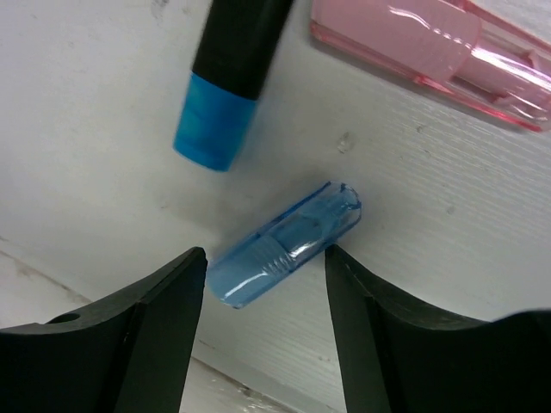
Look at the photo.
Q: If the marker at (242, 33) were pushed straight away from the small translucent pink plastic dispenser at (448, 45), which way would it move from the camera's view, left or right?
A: left
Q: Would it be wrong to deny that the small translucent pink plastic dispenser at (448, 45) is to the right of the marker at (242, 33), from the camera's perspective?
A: yes
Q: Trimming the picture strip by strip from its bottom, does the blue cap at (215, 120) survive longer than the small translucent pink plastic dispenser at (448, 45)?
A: no
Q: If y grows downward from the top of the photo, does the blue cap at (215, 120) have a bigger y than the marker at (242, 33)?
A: yes
